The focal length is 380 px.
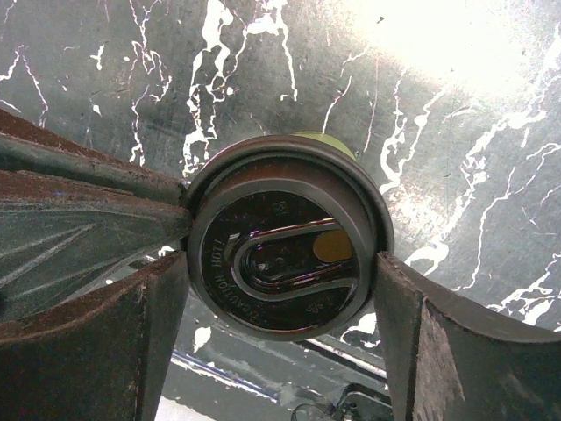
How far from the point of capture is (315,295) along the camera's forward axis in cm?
14.4

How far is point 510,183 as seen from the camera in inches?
9.25

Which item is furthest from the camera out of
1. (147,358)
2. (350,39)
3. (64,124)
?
(64,124)

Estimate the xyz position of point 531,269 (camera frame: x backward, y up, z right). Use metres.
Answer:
(-0.251, -0.041, 0.173)

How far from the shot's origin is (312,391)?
1.072ft

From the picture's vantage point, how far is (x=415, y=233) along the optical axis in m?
0.258

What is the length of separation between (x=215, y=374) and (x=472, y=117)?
28.8 cm

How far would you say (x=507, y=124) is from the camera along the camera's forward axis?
224 millimetres

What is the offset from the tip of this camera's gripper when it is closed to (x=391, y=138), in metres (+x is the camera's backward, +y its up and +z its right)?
(-0.090, 0.065, 0.072)

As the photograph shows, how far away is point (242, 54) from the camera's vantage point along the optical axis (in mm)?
240

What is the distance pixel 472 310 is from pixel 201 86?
0.219 m

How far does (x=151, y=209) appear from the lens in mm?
134

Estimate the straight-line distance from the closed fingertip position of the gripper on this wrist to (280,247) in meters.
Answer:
0.010

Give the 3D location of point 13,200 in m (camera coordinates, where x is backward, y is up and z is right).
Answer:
(-0.103, 0.003, -0.070)

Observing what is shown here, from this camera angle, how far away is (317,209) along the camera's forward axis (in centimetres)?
13.3

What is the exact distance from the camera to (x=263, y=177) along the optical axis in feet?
0.426

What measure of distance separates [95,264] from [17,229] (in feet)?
0.101

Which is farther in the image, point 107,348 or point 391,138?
point 391,138

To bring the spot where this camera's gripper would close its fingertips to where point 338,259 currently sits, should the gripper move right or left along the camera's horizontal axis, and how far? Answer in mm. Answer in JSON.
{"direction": "right", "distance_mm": 23}

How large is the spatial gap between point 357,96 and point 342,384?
9.23 inches

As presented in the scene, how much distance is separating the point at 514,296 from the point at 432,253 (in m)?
0.068

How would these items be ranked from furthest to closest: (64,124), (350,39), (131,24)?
(64,124), (131,24), (350,39)

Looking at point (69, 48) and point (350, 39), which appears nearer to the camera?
point (350, 39)

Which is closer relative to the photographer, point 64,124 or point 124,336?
point 124,336

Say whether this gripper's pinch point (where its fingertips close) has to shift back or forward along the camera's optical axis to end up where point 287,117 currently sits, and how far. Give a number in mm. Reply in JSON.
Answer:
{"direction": "forward", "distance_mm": 99}

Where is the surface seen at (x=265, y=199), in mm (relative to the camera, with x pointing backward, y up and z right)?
(-133, 4, -5)

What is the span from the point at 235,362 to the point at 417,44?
28.2cm
